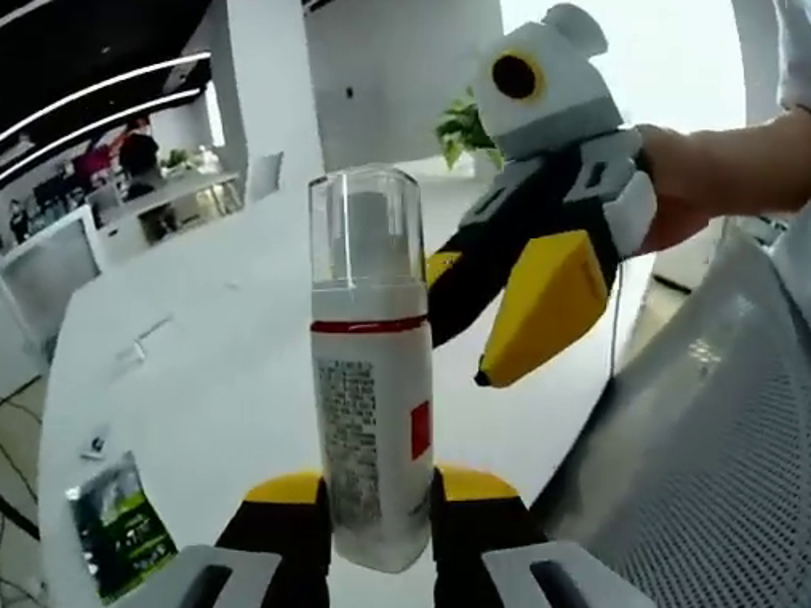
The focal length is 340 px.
1. Ignore everything else; how wide is the white bottle? [millimetres]
29
2. which is deeper the red label at pixel column 419, row 415 or the plant at pixel column 459, row 130
plant
3. how far away is the white bottle from the camera in this shot
[millimetres]
77
